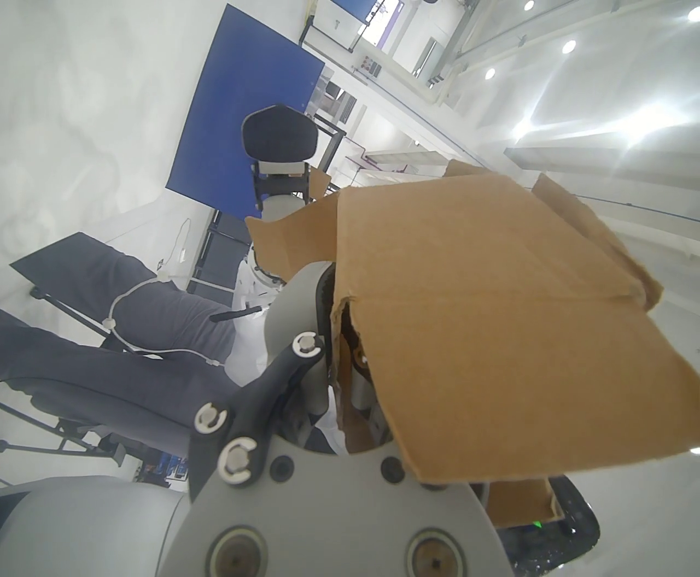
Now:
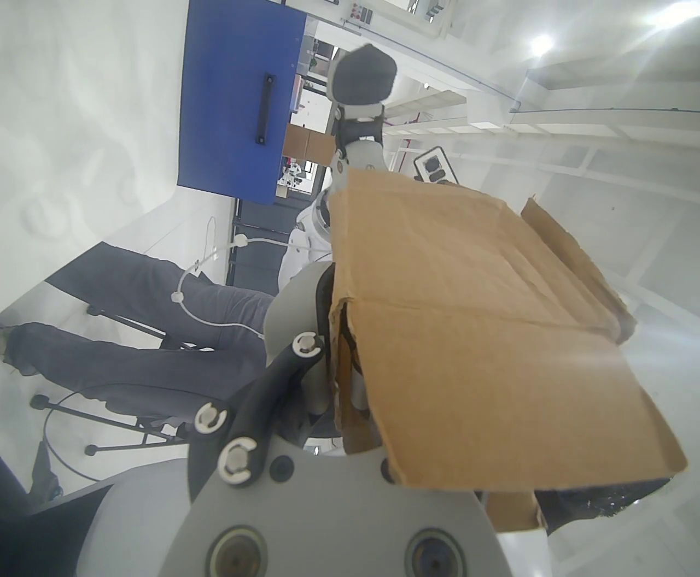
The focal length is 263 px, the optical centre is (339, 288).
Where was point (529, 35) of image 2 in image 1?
[513, 118]
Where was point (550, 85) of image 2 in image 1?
[523, 165]
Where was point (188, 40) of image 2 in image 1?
[209, 57]
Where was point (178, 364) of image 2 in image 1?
[120, 368]
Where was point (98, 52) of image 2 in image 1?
[123, 53]
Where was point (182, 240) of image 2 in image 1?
[152, 236]
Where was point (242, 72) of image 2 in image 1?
[254, 99]
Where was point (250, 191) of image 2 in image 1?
[238, 207]
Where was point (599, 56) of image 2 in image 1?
[570, 146]
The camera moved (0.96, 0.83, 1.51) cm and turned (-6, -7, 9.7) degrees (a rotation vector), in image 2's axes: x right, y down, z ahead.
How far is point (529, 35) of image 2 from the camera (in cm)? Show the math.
Match in image 1: (513, 118)
Lens distortion: too large to triangulate
Estimated depth ~ 412.4 cm
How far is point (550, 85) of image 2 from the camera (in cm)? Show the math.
Match in image 1: (523, 165)
Lens distortion: too large to triangulate
Estimated depth ~ 465.8 cm
